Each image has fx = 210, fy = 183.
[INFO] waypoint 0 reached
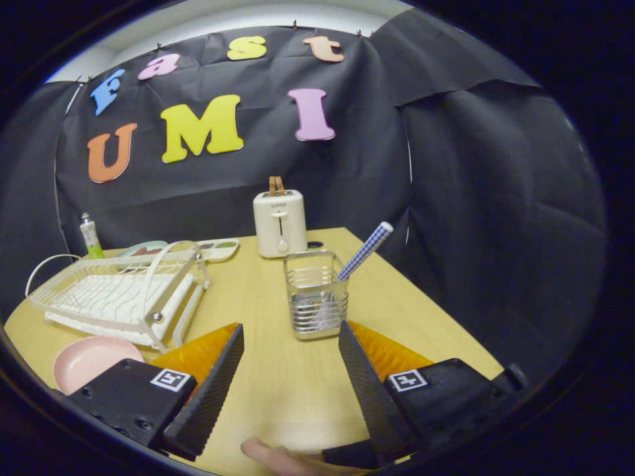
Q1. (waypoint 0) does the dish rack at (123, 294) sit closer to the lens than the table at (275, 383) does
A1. No.

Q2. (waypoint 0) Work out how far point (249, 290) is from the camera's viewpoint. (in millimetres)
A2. 379

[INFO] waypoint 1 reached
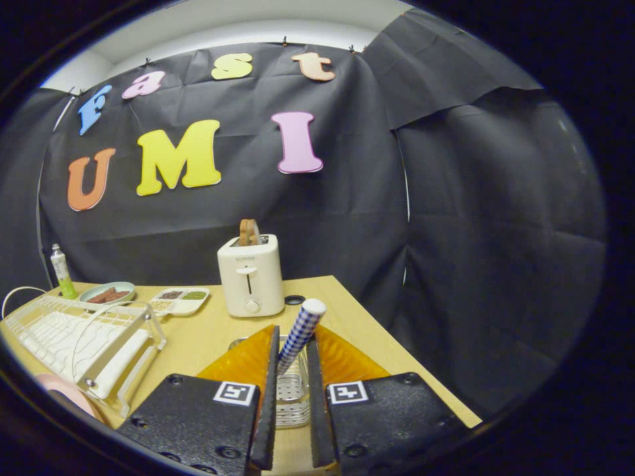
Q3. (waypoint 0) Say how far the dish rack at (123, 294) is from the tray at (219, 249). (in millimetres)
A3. 336

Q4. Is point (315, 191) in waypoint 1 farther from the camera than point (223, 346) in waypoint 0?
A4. Yes.

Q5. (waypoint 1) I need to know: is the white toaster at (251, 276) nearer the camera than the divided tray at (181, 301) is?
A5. Yes.

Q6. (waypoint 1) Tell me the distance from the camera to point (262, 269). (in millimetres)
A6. 385

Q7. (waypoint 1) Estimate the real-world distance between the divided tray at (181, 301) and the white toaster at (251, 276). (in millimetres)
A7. 252

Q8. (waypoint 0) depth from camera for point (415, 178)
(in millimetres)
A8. 865

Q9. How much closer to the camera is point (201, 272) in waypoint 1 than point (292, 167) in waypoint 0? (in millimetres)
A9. 123

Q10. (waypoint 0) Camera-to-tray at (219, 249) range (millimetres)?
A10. 590

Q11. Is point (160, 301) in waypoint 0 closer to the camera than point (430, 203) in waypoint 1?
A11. Yes.

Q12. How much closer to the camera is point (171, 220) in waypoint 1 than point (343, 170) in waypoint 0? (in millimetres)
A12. 219

